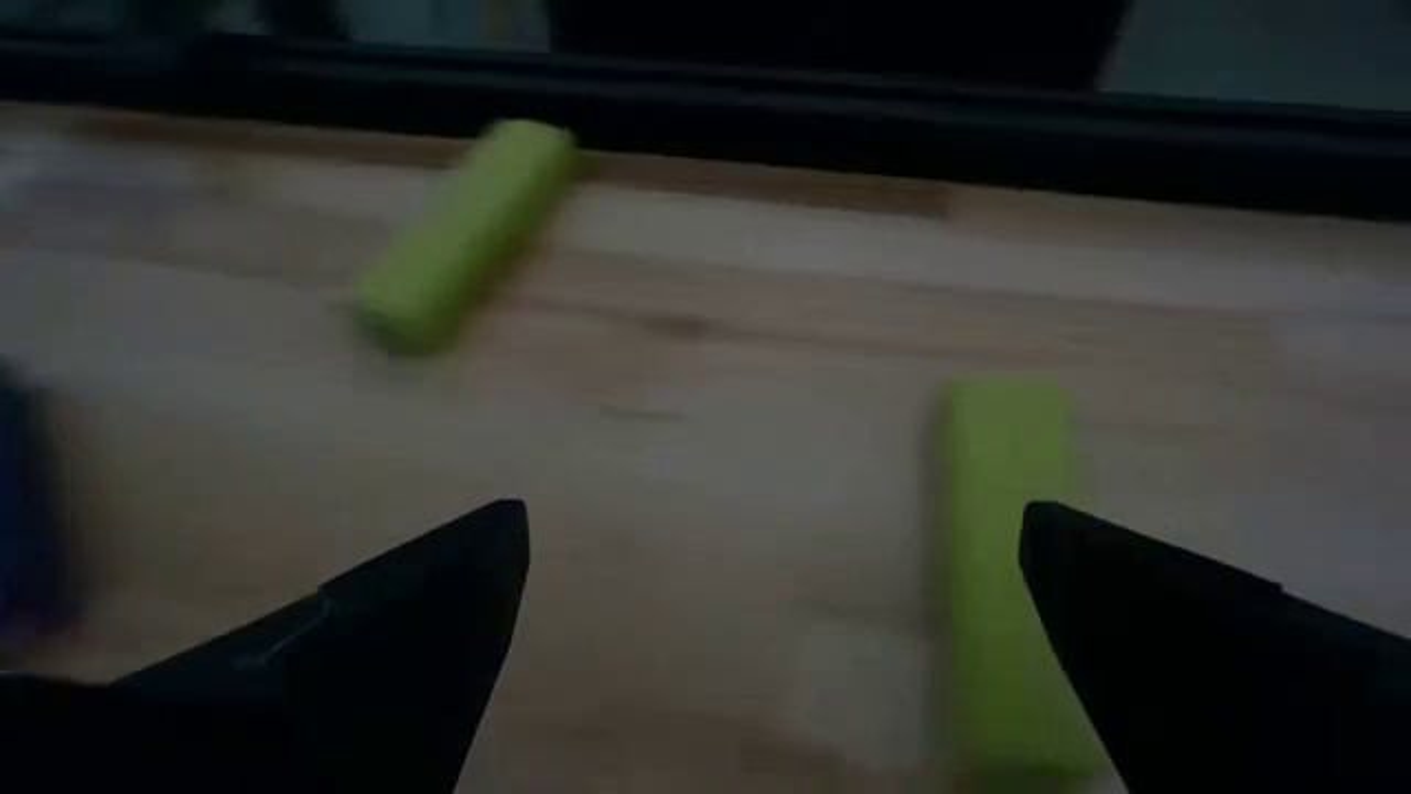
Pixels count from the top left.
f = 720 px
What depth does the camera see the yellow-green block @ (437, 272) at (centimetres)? 18.0 cm
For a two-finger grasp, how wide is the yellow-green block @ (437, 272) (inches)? 1.0 in
